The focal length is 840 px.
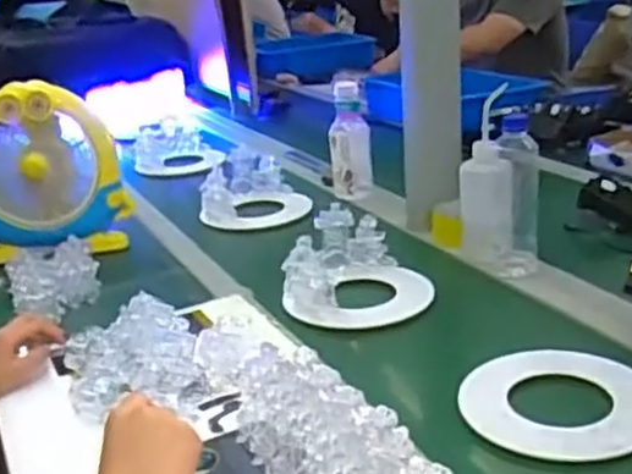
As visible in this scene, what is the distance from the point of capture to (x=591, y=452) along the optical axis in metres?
0.769

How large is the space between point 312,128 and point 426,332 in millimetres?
1348

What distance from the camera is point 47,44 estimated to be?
7.246 feet

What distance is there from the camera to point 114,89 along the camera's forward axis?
7.100 ft

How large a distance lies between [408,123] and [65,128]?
541mm

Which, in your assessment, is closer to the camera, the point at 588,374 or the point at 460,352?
the point at 588,374

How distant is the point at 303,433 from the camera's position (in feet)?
2.212

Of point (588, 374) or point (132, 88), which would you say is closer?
point (588, 374)

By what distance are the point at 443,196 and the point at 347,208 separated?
188mm

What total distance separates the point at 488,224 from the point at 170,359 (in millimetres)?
505

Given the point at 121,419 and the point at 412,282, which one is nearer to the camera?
the point at 121,419

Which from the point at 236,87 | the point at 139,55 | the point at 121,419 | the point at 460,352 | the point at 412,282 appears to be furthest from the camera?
the point at 139,55

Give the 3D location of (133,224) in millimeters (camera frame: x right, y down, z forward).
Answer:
(-293, -21, 1354)

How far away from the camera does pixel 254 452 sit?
774 millimetres

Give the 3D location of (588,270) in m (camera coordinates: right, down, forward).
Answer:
(0.431, 0.053, 1.317)

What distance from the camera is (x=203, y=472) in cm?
77.8

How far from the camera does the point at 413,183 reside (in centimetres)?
127.9

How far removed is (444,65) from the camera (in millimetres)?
1232

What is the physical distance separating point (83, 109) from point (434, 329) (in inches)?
25.19

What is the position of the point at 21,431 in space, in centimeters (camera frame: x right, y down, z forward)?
(-31.4, 20.8, 89.9)

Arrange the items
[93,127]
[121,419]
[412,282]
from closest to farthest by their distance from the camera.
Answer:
[121,419]
[412,282]
[93,127]

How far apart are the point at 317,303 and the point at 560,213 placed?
497 millimetres

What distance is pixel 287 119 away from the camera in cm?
231.3
